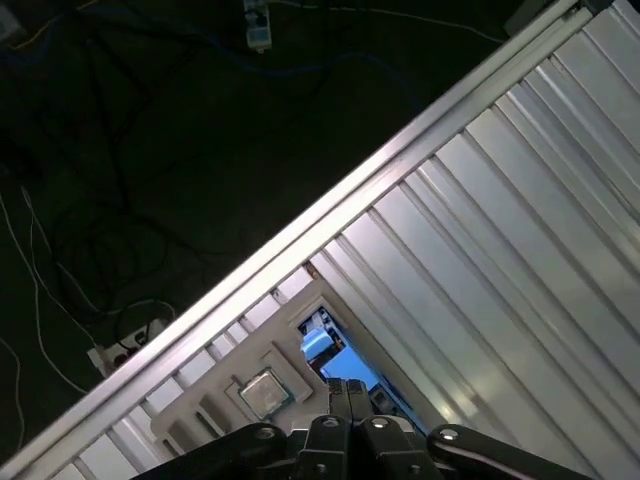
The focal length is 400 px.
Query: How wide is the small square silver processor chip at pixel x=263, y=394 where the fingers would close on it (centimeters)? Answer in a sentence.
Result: From the image, the width of the small square silver processor chip at pixel x=263, y=394 is estimated at 3.5 centimeters.
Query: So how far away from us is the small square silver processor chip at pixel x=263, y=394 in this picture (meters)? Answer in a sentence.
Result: In camera coordinates, the small square silver processor chip at pixel x=263, y=394 has a depth of 0.348 meters.
